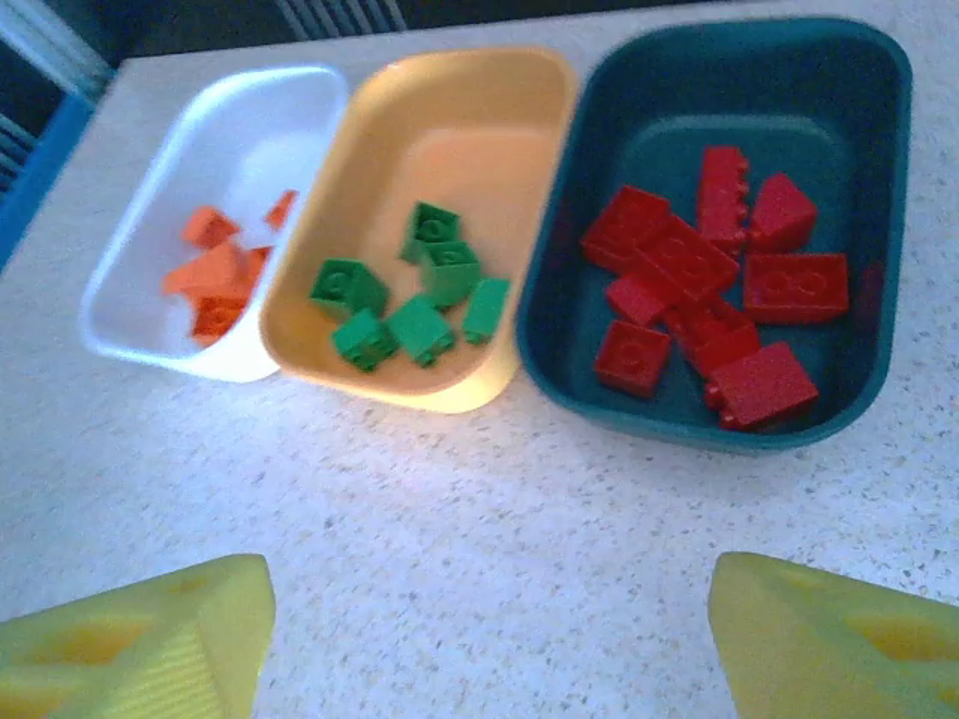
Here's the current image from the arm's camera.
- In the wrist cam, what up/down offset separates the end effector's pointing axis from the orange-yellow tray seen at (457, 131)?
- Up: 3.6 cm
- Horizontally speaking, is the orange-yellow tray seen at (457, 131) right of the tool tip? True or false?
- False
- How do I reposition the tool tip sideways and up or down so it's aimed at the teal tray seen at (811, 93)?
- Right: 18.9 cm / up: 6.5 cm
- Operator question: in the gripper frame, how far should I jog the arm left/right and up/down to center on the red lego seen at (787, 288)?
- Right: 15.5 cm / down: 2.5 cm
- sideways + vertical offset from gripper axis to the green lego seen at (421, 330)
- Left: 4.0 cm / down: 7.1 cm
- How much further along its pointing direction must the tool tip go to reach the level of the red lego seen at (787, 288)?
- 21.9 cm
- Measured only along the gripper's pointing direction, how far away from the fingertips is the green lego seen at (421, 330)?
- 27.3 cm
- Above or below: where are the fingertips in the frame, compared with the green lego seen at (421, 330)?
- Below
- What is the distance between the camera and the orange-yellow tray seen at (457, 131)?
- 43.5 cm
